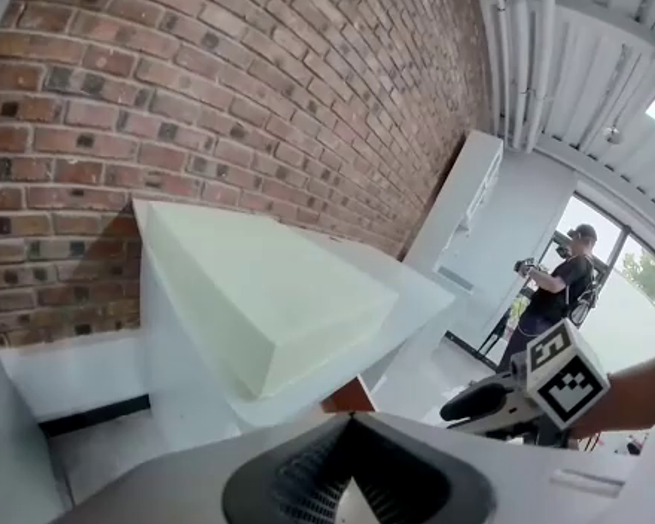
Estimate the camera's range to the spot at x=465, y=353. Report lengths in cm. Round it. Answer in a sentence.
The spot at x=465, y=353 appears at a camera distance of 238 centimetres.
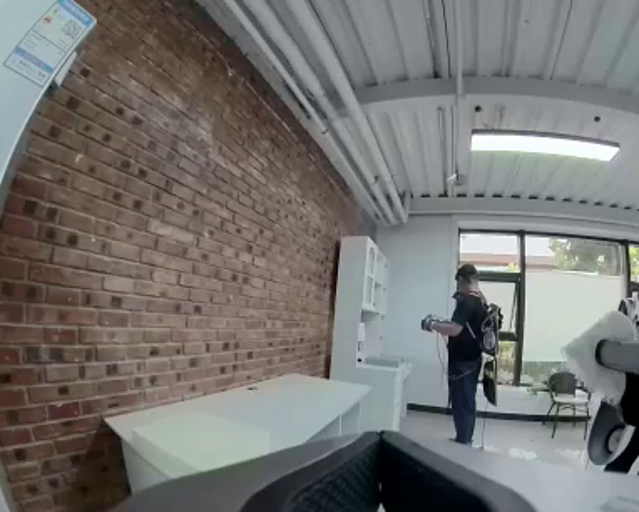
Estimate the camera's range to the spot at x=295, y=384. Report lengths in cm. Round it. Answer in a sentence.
The spot at x=295, y=384 appears at a camera distance of 142 centimetres.
